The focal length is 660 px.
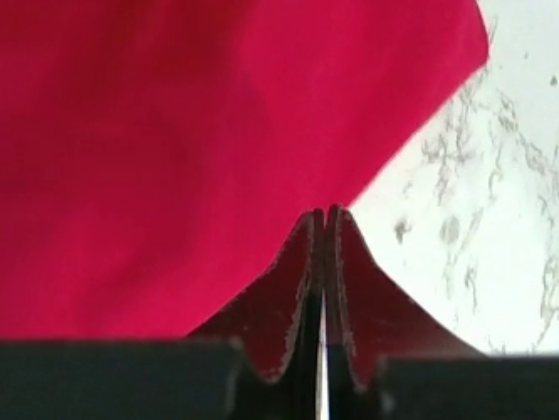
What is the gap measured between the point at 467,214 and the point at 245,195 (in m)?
0.14

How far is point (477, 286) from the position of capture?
320 mm

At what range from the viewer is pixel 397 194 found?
0.897 feet

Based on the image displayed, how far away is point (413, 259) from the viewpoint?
0.29 m

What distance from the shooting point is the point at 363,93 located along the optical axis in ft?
0.71

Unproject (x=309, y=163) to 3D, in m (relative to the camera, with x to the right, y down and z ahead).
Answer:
(0.010, -0.015, 0.209)

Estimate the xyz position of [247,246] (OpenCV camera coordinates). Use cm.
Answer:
(-0.9, 1.0, 19.9)

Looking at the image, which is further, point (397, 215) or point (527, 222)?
point (527, 222)

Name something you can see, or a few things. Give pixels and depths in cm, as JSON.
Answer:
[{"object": "shirt", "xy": [106, 22], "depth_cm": 16.5}]

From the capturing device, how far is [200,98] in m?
0.18

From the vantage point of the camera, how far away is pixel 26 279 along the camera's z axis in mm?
168

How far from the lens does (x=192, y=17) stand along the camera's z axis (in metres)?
0.17

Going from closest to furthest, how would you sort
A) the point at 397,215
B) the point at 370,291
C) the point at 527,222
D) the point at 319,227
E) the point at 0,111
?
the point at 370,291 → the point at 319,227 → the point at 0,111 → the point at 397,215 → the point at 527,222

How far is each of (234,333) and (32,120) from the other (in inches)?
4.07

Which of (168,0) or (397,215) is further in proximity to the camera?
(397,215)

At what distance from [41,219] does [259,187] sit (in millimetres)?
61

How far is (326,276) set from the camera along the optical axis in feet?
0.34

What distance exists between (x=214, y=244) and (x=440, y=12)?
11.2 cm
